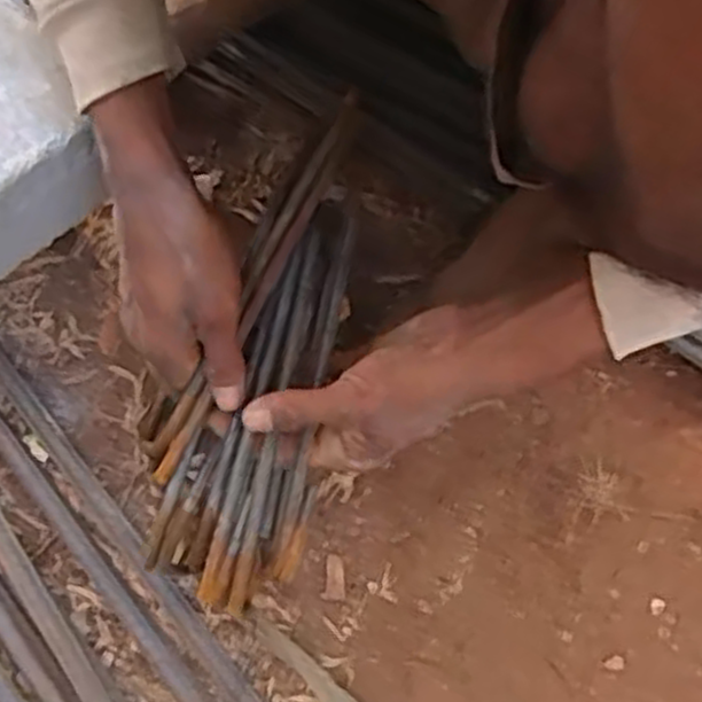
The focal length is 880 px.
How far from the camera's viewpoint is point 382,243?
0.631m

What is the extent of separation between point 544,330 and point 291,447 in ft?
0.488

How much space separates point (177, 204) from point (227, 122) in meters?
0.240

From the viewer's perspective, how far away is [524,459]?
23.73 inches

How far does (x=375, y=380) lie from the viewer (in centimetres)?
45.9

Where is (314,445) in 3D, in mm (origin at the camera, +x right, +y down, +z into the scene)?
(-22, 53, 489)

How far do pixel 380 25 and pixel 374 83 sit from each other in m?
0.038

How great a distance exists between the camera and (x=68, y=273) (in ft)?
1.979

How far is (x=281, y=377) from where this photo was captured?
49.7 cm

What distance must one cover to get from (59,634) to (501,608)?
0.920 ft

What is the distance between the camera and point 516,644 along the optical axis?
1.892 ft

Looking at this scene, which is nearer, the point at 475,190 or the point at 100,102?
the point at 100,102

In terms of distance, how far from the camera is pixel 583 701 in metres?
0.575

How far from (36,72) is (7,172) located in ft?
0.197

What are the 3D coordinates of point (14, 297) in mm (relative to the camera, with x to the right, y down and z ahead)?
(-235, -37, 593)

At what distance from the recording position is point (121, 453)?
1.920 ft

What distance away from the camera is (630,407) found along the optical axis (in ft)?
2.023

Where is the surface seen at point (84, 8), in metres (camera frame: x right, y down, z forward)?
(-0.125, -0.158, 0.405)

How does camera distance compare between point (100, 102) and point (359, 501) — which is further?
point (359, 501)

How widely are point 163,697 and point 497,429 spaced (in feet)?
0.921
